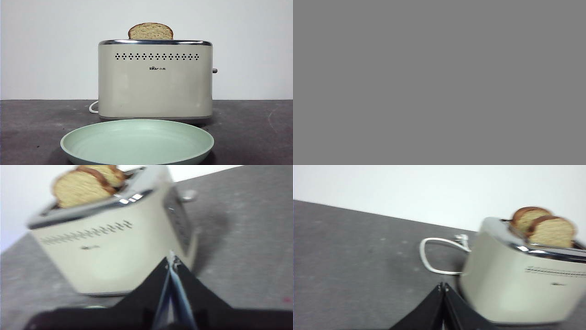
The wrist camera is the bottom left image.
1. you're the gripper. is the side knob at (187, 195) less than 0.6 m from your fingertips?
Yes
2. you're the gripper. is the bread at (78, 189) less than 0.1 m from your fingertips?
No
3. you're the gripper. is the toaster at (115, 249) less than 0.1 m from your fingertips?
No
